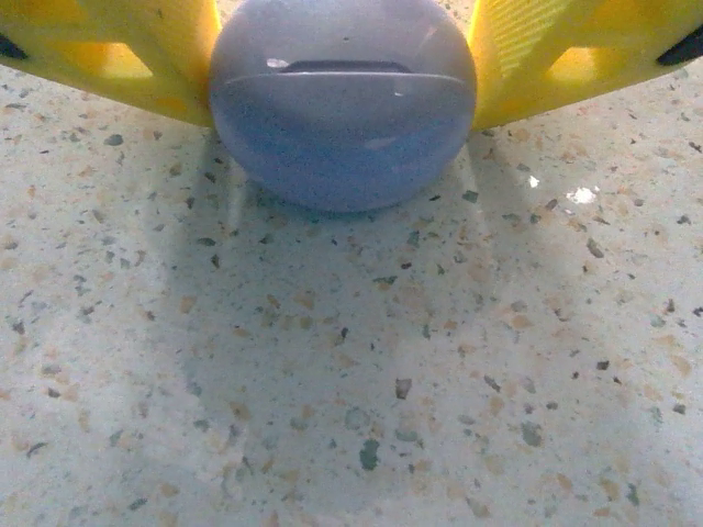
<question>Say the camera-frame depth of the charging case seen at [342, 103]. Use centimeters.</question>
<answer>The depth is 6.7 cm.</answer>
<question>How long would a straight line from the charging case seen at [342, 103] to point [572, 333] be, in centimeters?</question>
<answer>Best guess: 5.7 cm.</answer>
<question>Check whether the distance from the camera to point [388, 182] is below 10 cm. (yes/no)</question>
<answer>Yes</answer>
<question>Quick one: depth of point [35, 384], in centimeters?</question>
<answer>7.1 cm from the camera.</answer>
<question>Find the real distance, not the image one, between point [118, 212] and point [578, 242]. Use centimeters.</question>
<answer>About 9.0 cm apart.</answer>
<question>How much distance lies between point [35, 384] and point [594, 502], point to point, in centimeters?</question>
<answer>About 9.3 cm.</answer>
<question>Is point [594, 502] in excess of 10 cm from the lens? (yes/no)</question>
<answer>No</answer>
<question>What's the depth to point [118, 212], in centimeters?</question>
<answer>It's roughly 8.3 cm from the lens.</answer>
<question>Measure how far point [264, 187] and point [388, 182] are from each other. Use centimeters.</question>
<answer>The distance is about 2.3 cm.</answer>
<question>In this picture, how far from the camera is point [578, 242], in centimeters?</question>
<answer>That's 8.3 cm.</answer>
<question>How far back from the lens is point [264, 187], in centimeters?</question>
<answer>It's roughly 7.7 cm from the lens.</answer>
